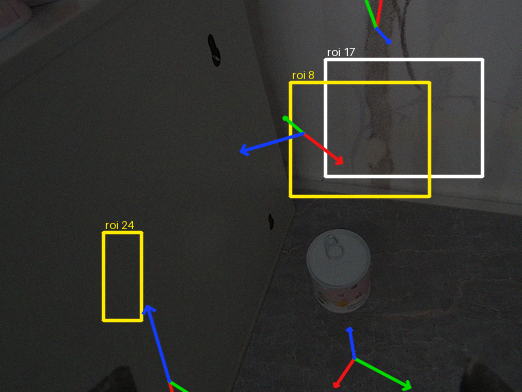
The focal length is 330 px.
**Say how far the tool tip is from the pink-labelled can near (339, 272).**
28.9 cm.

